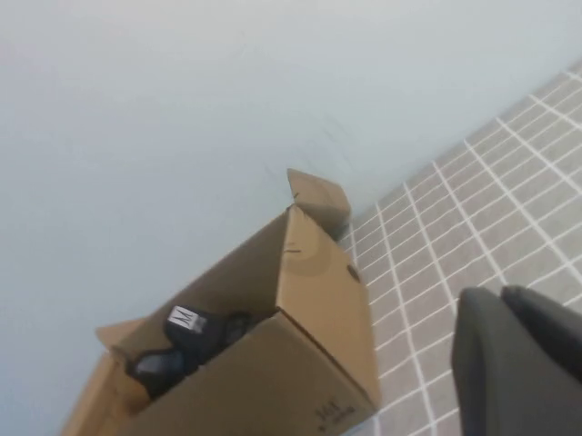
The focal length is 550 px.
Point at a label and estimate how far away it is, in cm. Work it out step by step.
Position in the image: (183, 317)
Edges: (171, 312), (203, 326)
Size in pixels = √((203 - 171)² + (326 - 312)²) = 35 px
Real size ≈ 3.9 cm
Distance from the camera = focal length × real size / size in pixels = 550 × 3.9 / 35 = 61.3 cm
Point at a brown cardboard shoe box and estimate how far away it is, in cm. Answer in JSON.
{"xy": [300, 376], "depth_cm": 43.2}
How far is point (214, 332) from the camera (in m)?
0.600
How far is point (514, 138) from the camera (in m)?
0.648
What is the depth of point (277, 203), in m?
0.794
